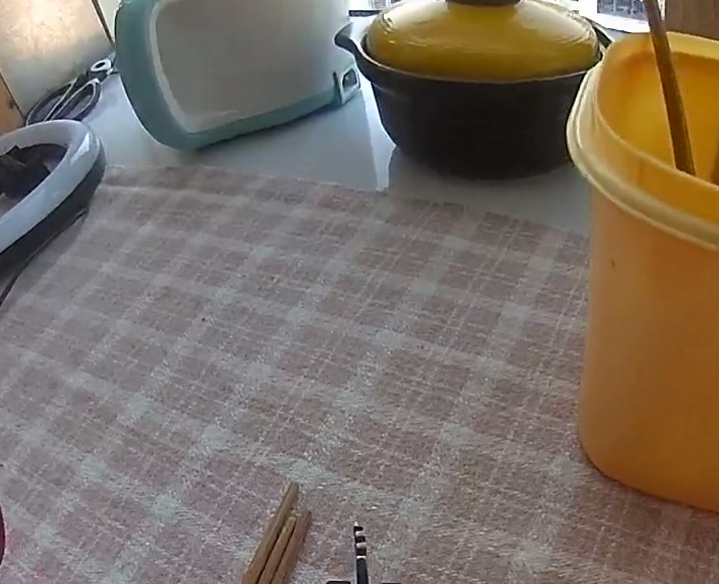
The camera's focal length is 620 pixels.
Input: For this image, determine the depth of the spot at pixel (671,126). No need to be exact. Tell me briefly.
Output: 190 millimeters or so.
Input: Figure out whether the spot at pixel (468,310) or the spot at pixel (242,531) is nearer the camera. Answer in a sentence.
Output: The spot at pixel (242,531) is in front.
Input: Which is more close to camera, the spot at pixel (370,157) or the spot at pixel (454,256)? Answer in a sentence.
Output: The spot at pixel (454,256) is closest.
